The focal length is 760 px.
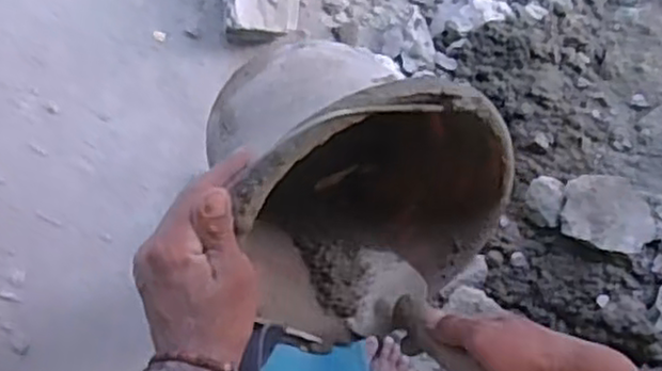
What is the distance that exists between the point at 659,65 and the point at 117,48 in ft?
3.044

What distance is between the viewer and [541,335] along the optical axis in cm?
48.3

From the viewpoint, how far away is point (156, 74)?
1388 millimetres

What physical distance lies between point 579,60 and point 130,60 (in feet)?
2.581

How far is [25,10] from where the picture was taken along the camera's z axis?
4.510 feet

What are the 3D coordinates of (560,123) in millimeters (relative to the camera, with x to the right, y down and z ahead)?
(372, -101, 1218)

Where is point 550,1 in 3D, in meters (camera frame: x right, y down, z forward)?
(0.381, -0.319, 1.302)

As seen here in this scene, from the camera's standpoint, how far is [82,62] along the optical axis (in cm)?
136.4

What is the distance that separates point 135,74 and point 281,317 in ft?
2.971

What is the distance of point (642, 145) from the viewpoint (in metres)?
1.181

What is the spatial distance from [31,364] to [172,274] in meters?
0.983

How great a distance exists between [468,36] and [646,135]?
1.120 feet

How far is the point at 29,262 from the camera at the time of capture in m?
1.337

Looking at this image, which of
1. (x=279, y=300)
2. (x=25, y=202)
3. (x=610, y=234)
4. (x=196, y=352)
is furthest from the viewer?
(x=25, y=202)

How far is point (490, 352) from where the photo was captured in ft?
1.617

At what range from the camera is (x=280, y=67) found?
0.581 m

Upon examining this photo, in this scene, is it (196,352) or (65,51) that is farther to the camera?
(65,51)

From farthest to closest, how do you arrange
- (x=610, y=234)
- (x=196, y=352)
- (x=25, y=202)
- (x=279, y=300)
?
(x=25, y=202), (x=610, y=234), (x=279, y=300), (x=196, y=352)

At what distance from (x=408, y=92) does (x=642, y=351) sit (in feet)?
2.817

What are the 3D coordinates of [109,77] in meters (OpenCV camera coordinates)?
(-0.398, -0.195, 1.372)

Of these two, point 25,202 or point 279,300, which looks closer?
point 279,300

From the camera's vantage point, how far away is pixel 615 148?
1.196 metres

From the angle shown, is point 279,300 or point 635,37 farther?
point 635,37
